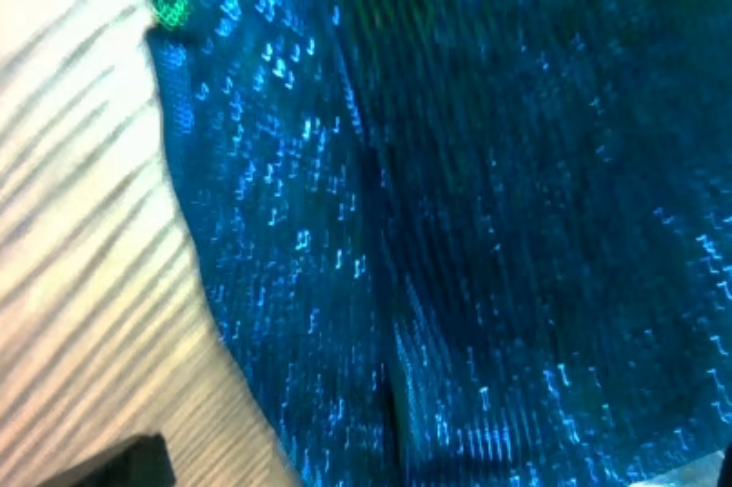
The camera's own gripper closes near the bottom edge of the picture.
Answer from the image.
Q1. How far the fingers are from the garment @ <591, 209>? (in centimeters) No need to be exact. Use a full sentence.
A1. From the end effector fingertips to the garment @ <591, 209> it is 9 centimeters.

